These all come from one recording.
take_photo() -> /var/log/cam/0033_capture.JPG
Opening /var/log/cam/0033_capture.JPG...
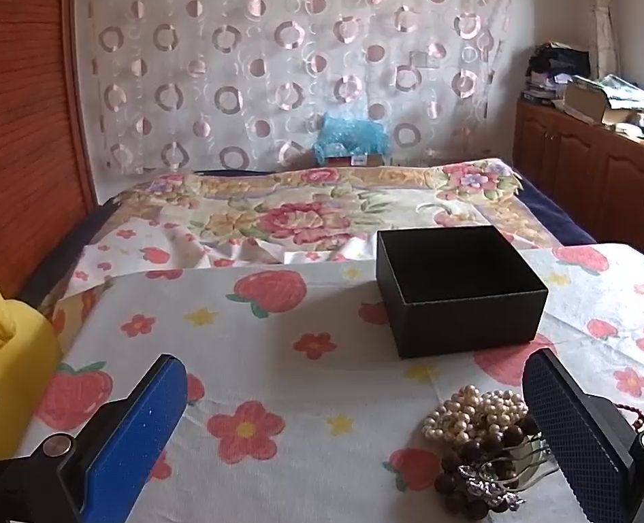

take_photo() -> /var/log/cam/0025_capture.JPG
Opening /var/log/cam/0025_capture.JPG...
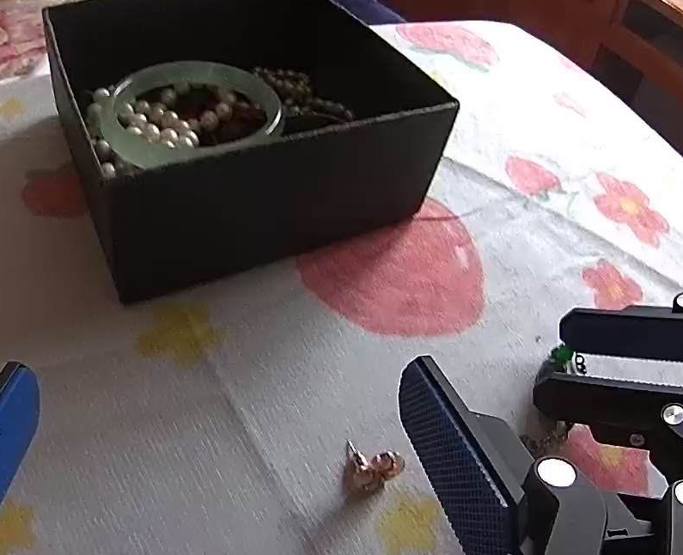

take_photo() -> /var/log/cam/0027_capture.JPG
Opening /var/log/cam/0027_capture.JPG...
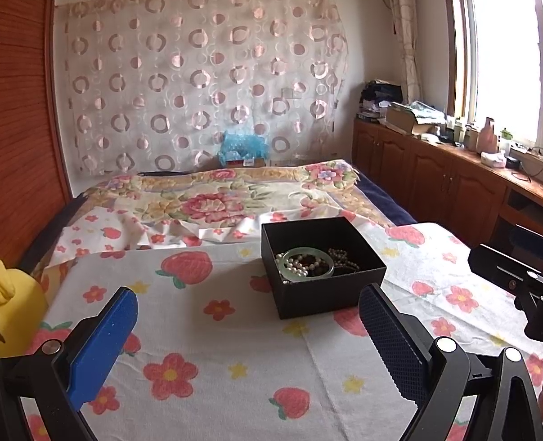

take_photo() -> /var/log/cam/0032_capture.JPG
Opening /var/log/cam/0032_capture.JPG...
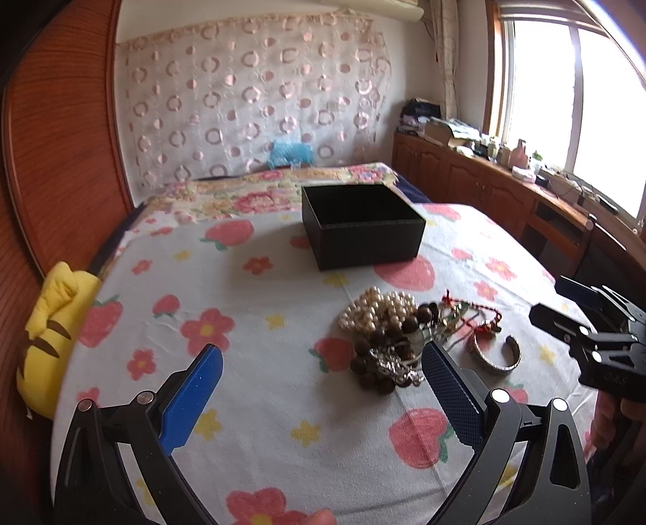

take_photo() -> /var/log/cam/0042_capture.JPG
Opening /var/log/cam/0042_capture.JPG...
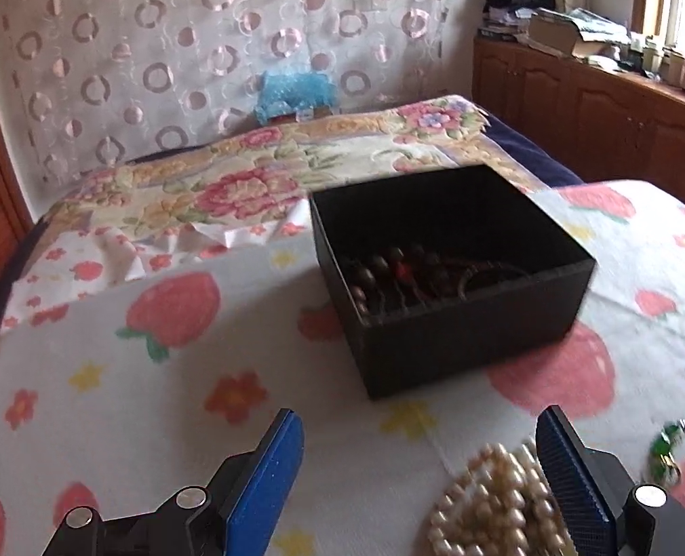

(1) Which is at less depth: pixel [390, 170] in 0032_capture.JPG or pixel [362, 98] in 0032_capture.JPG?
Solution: pixel [390, 170] in 0032_capture.JPG
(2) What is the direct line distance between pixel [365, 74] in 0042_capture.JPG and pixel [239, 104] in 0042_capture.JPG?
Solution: 63 cm
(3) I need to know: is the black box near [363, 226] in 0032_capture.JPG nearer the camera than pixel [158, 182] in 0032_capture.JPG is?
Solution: yep
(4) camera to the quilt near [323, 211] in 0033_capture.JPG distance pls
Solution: 128 cm
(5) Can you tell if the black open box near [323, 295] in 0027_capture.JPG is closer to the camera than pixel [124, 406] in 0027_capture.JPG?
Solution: nope
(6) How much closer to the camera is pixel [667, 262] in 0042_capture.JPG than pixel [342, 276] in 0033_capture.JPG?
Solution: 19 cm
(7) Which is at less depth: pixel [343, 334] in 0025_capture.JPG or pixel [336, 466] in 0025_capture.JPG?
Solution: pixel [336, 466] in 0025_capture.JPG
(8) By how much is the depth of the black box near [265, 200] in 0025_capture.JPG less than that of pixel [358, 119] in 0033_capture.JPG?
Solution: 197 cm
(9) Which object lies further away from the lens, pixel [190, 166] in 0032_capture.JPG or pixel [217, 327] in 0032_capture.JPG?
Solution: pixel [190, 166] in 0032_capture.JPG
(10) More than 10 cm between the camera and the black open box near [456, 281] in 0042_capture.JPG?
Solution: yep
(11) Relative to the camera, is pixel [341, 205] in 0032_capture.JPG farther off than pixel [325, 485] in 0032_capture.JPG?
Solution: yep
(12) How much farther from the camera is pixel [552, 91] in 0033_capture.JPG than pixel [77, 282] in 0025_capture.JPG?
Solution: 168 cm
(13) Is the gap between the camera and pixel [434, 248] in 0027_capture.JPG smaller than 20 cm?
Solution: nope
